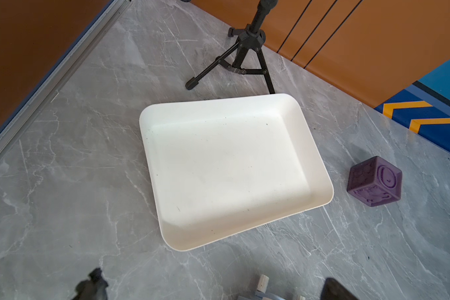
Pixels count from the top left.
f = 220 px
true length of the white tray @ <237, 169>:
27.4 cm
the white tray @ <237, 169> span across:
19.4 cm
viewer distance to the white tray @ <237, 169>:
35.7 cm
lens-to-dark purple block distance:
36.9 cm
